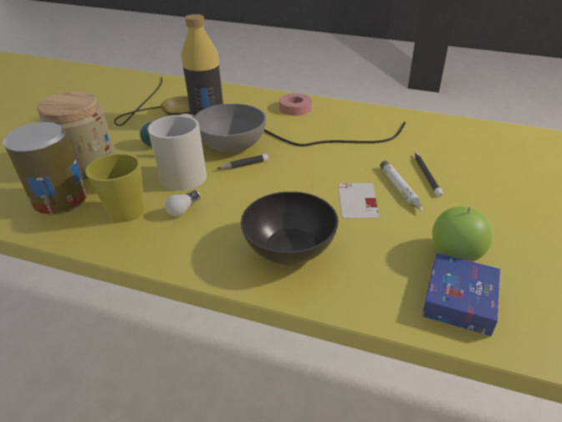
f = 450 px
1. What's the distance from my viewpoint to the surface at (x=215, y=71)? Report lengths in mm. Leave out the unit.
786
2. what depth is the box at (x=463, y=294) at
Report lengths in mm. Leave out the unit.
477
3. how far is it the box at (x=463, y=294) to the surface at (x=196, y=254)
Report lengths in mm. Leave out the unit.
326
